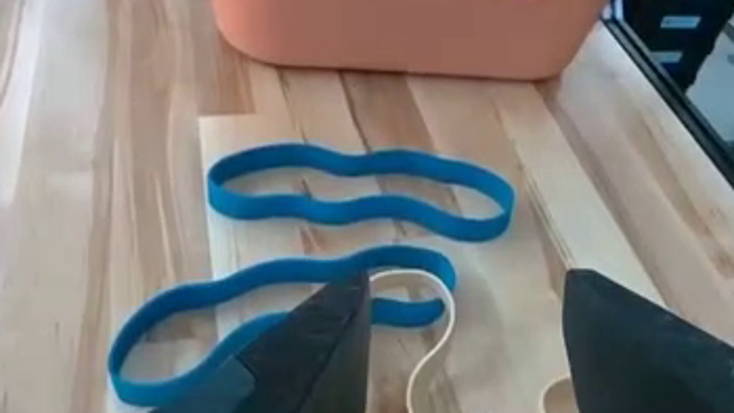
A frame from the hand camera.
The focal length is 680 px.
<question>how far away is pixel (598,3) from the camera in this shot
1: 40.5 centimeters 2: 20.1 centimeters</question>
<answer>1</answer>
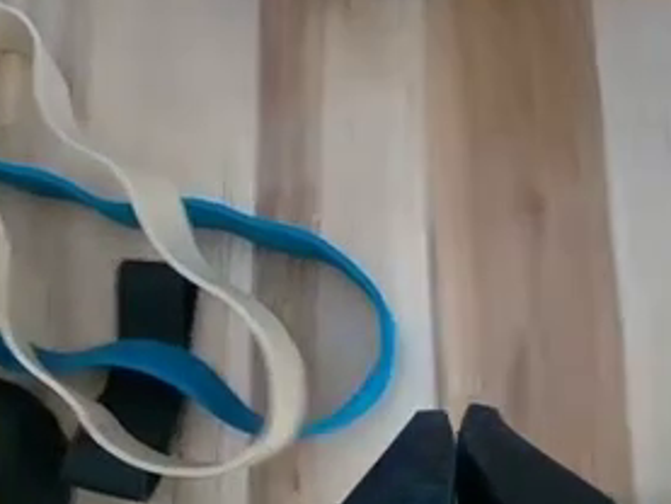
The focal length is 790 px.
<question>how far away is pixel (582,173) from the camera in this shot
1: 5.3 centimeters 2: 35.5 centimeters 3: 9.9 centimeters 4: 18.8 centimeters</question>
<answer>4</answer>
